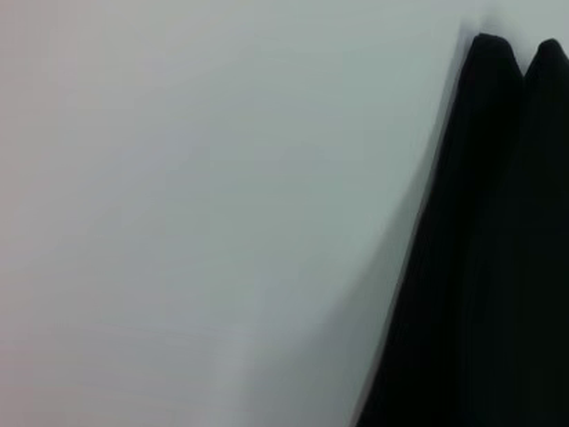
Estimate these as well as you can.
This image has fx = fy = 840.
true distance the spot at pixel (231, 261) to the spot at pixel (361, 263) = 4 cm.
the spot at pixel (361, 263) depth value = 22 cm.
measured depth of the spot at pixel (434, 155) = 24 cm.
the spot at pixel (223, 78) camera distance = 20 cm.
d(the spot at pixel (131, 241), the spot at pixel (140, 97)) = 3 cm.
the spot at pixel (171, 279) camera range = 18 cm.
